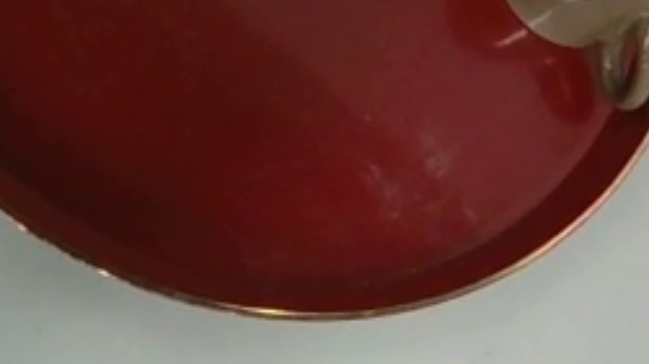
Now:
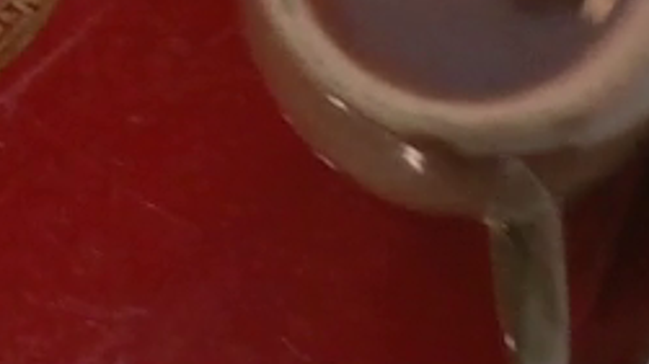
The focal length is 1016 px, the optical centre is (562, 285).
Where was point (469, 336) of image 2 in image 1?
[576, 105]
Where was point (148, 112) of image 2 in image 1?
out of view
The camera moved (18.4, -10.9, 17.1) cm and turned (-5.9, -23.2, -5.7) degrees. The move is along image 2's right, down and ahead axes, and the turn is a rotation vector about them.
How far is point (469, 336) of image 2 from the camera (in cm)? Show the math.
In image 1: (576, 105)
Lens distortion: small
With the camera's turn undone = (576, 105) rotated by (5.9, 23.2, 5.7) degrees = (1047, -6)
Parallax in x = 1047 - 469 = 578 px
Pixels from centre = 1047 - 562 = 485 px
Depth = (focal length · move right - pixels from centre · move ahead) / parallax = (1016 · 18.4 - 485 · 17.1) / 578 = (18694.4 - 8293.5) / 578 = 10400.9 / 578 = 18.0 cm
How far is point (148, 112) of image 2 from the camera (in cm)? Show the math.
In image 1: out of view, so can't triangulate
Depth by eye ≈ 17.2 cm
